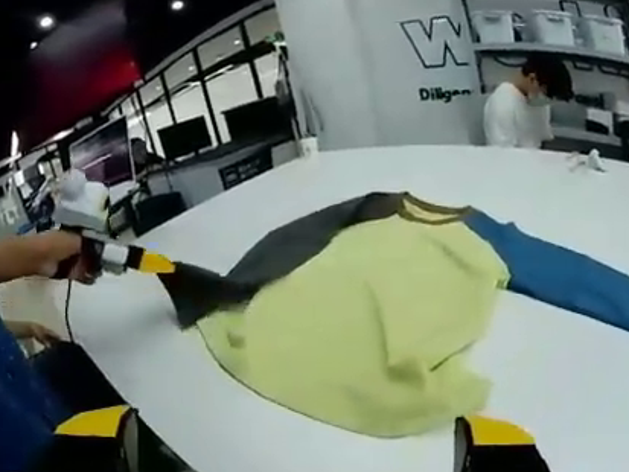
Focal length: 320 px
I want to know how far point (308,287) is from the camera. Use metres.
~0.403 metres
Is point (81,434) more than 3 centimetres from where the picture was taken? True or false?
true
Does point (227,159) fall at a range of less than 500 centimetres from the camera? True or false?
true
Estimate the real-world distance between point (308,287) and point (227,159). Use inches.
~91.4 inches
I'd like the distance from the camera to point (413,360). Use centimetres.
~23.7 centimetres
